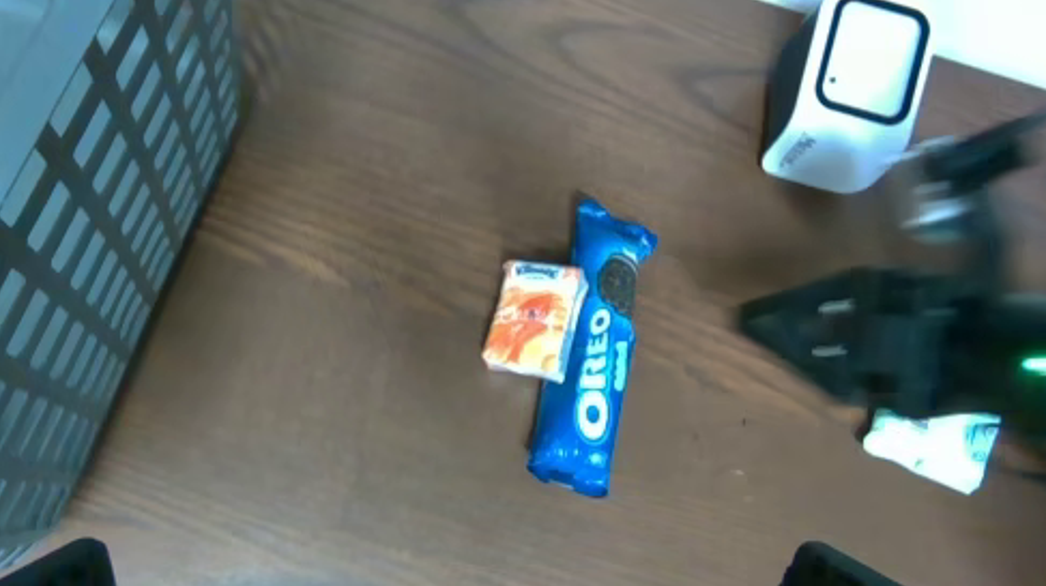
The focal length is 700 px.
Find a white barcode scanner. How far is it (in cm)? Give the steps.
Location: (847, 84)
Edges: (771, 73), (916, 110)
Span in pixels = √((916 - 771)² + (110 - 73)²) = 150 px
Real span ≈ 10.6 cm
Depth = focal length × real span / span in pixels = 700 × 10.6 / 150 = 49.5 cm
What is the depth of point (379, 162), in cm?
50.3
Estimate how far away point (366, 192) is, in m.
0.496
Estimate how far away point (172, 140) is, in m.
0.347
